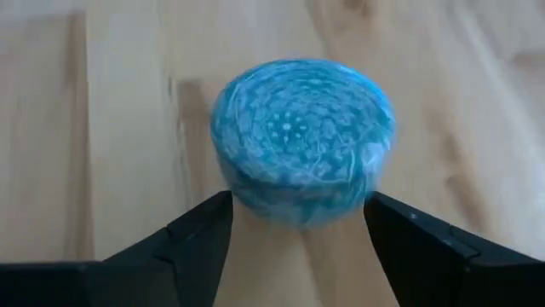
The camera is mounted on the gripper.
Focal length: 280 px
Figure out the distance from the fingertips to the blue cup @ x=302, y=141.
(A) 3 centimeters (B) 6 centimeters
A
